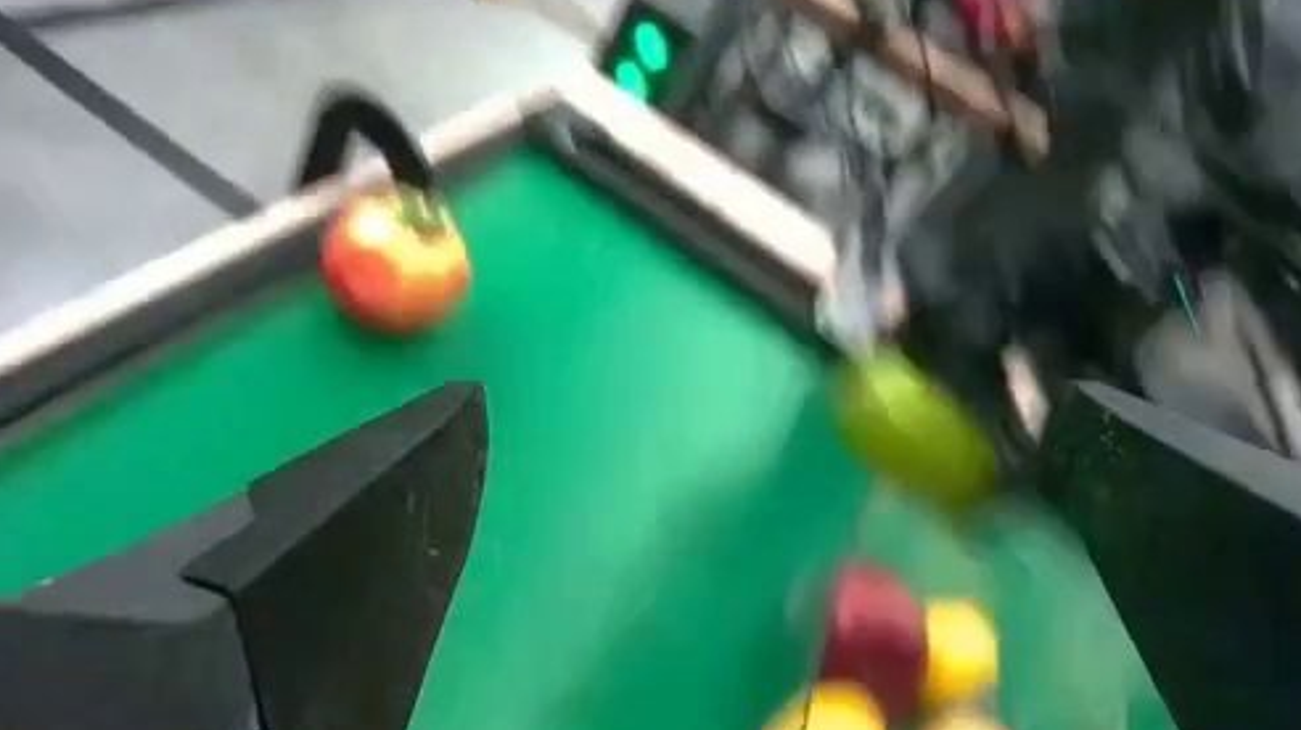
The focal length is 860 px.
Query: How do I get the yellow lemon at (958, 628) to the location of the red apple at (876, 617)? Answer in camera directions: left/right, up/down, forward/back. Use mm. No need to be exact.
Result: 56 mm left; 26 mm up; 49 mm back.
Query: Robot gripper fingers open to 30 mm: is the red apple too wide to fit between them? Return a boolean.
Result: True
